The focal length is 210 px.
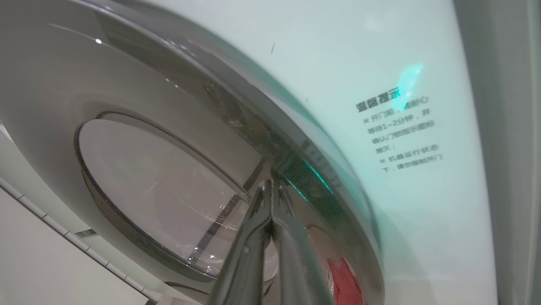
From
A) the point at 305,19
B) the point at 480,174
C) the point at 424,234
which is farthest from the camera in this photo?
the point at 424,234

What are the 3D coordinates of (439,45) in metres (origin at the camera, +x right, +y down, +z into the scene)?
(0.083, -0.061, 0.098)

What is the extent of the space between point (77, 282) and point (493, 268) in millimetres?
1292

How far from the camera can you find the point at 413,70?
0.344 feet

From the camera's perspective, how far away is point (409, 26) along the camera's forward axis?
0.095 m

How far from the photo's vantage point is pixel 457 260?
0.177 m

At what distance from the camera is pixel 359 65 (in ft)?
0.364

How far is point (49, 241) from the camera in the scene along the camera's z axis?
807 millimetres

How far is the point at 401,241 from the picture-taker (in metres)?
0.180

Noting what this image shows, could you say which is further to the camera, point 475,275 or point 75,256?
point 75,256

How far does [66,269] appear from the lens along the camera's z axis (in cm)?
83.1

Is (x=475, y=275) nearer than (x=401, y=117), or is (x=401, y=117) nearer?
(x=401, y=117)

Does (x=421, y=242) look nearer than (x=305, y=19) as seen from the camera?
No

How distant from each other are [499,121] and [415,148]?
48mm

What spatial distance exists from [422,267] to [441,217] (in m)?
0.071

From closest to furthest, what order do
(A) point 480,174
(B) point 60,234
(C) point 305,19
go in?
(C) point 305,19
(A) point 480,174
(B) point 60,234

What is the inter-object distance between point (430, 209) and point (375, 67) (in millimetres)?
115

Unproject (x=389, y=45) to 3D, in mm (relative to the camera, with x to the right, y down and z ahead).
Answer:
(59, -62, 102)

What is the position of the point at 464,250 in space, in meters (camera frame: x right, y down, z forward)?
(0.165, 0.068, 0.169)

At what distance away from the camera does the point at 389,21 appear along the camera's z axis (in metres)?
0.096

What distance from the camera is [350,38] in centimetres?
10.5

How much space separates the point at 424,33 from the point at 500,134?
0.079m

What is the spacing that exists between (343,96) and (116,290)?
1.286 m
